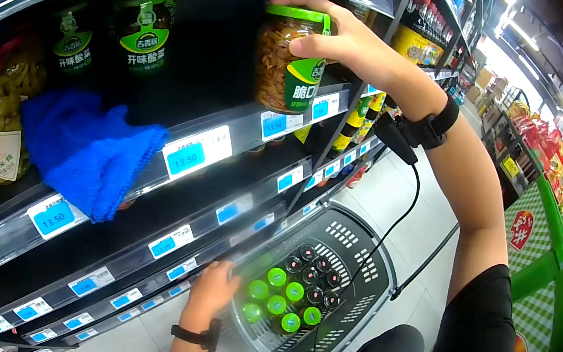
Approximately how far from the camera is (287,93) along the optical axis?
239 millimetres

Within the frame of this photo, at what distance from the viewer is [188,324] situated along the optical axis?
32.5cm

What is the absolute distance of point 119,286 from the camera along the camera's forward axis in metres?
0.396

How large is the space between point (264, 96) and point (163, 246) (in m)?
0.290

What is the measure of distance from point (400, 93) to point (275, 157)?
1.150 ft

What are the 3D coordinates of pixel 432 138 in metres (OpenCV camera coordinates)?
(0.171, -0.042, 0.231)

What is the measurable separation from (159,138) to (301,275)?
2.455 feet

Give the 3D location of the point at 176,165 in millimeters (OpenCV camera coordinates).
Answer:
(-107, -11, 231)

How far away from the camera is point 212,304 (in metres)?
0.369

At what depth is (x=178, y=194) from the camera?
41.3 cm

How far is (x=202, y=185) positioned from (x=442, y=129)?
15.86 inches

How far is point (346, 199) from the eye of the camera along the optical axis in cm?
135.7

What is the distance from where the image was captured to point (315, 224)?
81.8 centimetres

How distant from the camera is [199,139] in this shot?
242 millimetres

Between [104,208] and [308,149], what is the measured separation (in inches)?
19.05

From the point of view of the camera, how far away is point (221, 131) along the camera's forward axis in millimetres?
258

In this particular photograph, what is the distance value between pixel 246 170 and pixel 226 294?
249mm

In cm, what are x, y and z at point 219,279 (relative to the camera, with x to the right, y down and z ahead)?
(-11.2, 19.6, 41.4)
